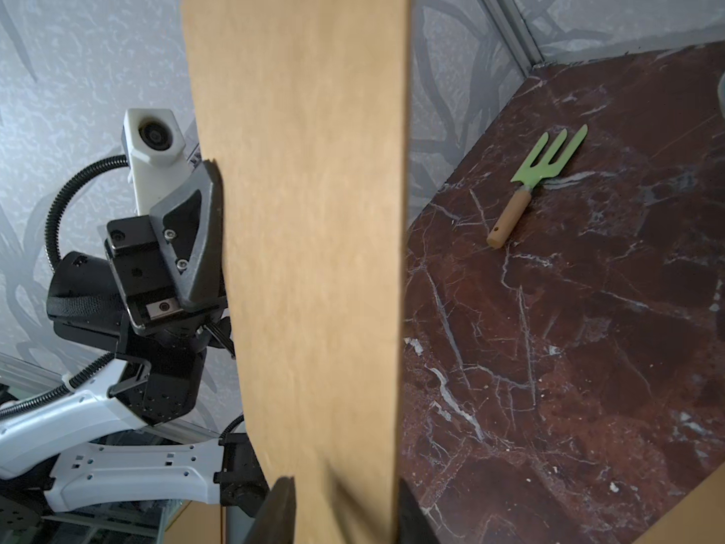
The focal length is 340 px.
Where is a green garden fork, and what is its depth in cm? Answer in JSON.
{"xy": [529, 173], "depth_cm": 48.1}
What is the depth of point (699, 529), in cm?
22.7
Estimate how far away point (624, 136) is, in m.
0.408
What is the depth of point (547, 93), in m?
0.545
